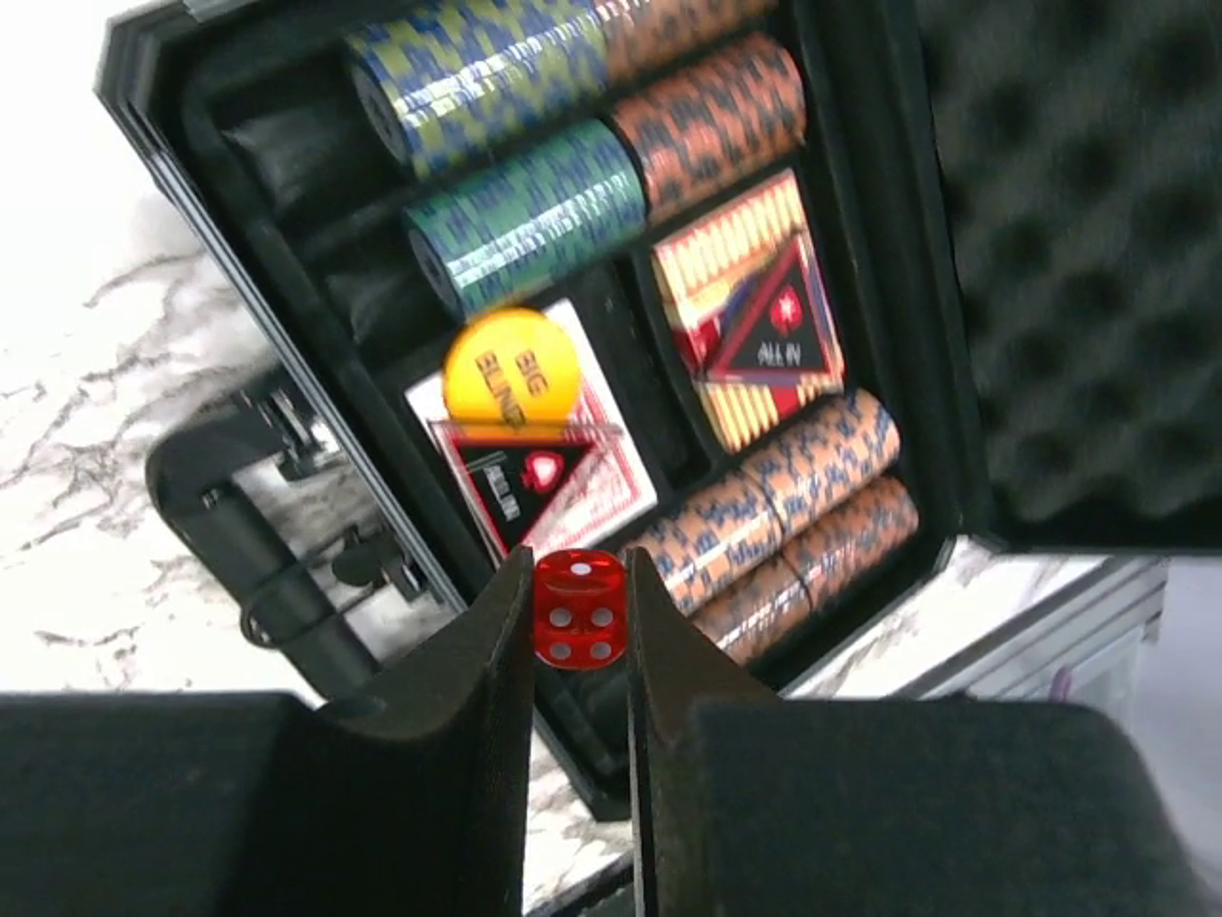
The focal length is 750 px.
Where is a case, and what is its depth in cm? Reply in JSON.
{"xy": [1007, 163], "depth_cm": 27.0}
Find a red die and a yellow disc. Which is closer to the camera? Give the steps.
Red die: pixel (579, 583), depth ≈ 13.8 cm
Yellow disc: pixel (510, 371), depth ≈ 25.2 cm
Compare the depths: 13.8 < 25.2
Closer to the camera: red die
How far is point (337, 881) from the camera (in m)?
0.043
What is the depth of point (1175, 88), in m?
0.240
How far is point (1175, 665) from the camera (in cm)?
59.0
